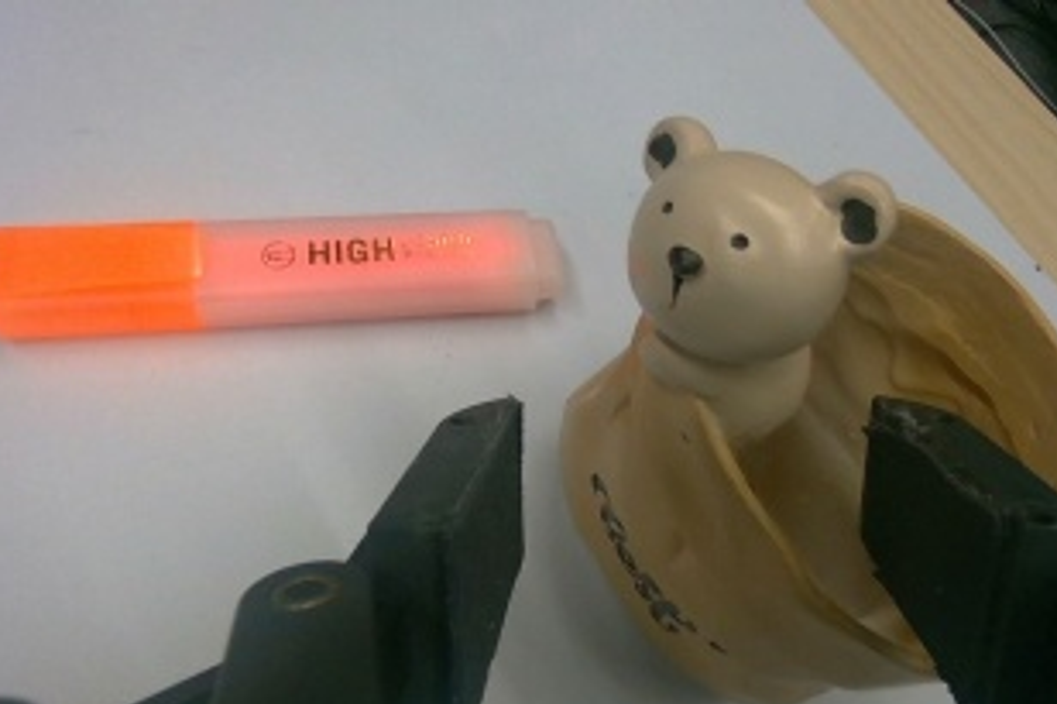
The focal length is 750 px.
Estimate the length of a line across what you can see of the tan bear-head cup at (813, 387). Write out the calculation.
Real size ≈ 9.0 cm
Endpoints: (580, 533), (999, 271)
Size in the image = sqrt((999 - 580)^2 + (533 - 271)^2) = 494 px
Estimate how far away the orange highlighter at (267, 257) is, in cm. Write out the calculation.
Real size ≈ 2.3 cm
Endpoints: (266, 221), (270, 324)
Size in the image = sqrt((270 - 266)^2 + (324 - 221)^2) = 103 px
Depth = focal length * real size / size in the image = 750 * 2.3 / 103 = 16.7 cm
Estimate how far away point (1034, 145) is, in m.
0.295
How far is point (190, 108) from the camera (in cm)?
19.1
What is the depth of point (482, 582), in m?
0.077
